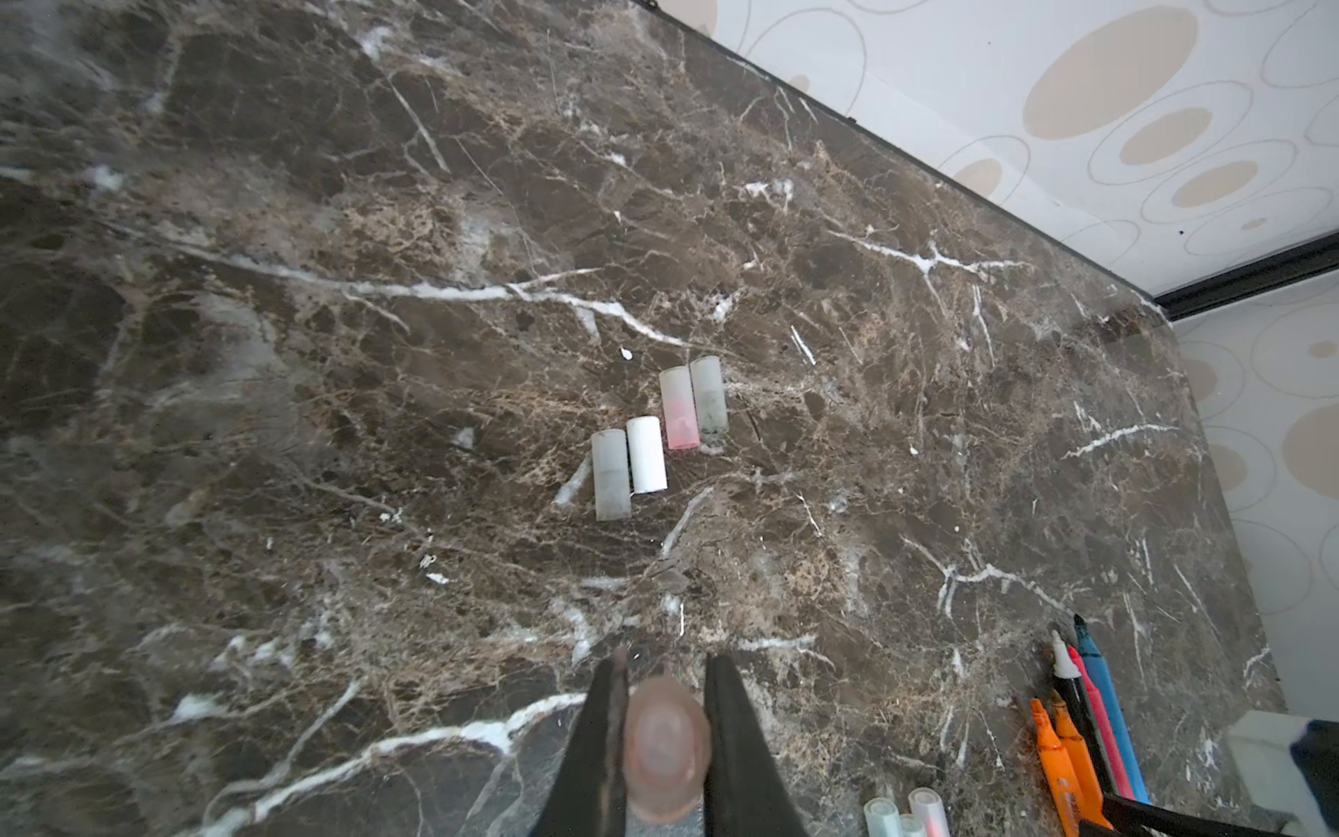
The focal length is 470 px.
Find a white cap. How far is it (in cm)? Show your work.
Location: (644, 428)
Edge pixels: (642, 417), (650, 491)
Apparent span = sqrt((650 - 642)^2 + (491 - 417)^2) = 74 px
Physical span ≈ 3.1 cm
Depth = focal length * physical span / apparent span = 470 * 3.1 / 74 = 19.7 cm
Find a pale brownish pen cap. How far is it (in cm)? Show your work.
Location: (667, 734)
Edge pixels: (625, 750), (710, 750)
Apparent span = 710 - 625 = 85 px
Physical span ≈ 1.3 cm
Depth = focal length * physical span / apparent span = 470 * 1.3 / 85 = 7.2 cm
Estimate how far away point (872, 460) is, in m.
0.290
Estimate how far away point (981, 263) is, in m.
0.411
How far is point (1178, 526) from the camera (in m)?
0.466
